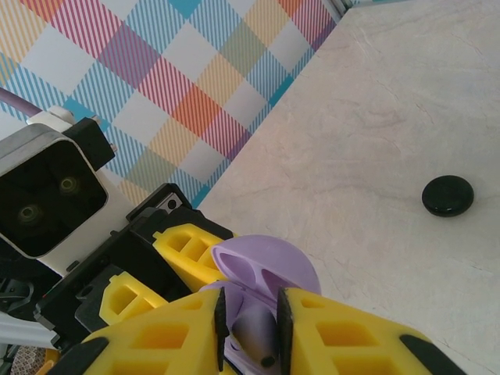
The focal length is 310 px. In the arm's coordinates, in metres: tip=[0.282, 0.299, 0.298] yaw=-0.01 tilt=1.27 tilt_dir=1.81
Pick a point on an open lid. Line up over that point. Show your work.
Open lid: at (269, 269)
Where the gripper would land: (259, 307)
Error right in the image ≈ 0.007 m
Error up in the image ≈ 0.010 m
Image right, in the arm's axes = (cos(yaw), sin(yaw)) = (cos(-0.01), sin(-0.01)) = (1.000, -0.010)
Image up, in the arm's axes = (-sin(yaw), cos(yaw)) = (0.010, 1.000)
Move = error right × image right + error up × image up = 0.007 × (1.000, -0.010) + 0.010 × (0.010, 1.000) = (0.007, 0.010) m
New position = tip + move = (0.282, 0.299) + (0.007, 0.010) = (0.289, 0.309) m
Length of the move = √(0.007² + 0.010²) = 0.012 m
Lined up already (within 0.02 m)? 0.012 < 0.02, so yes
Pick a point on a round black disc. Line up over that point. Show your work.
Round black disc: at (448, 195)
Where the gripper would land: (259, 307)
Error right in the image ≈ 0.063 m
Error up in the image ≈ 0.179 m
Image right, in the arm's axes = (cos(yaw), sin(yaw)) = (cos(-0.01), sin(-0.01)) = (1.000, -0.010)
Image up, in the arm's axes = (-sin(yaw), cos(yaw)) = (0.010, 1.000)
Move = error right × image right + error up × image up = 0.063 × (1.000, -0.010) + 0.179 × (0.010, 1.000) = (0.065, 0.178) m
New position = tip + move = (0.282, 0.299) + (0.065, 0.178) = (0.347, 0.477) m
Length of the move = √(0.065² + 0.178²) = 0.189 m
Lined up already (within 0.02 m)? 0.189 ≥ 0.02, so no
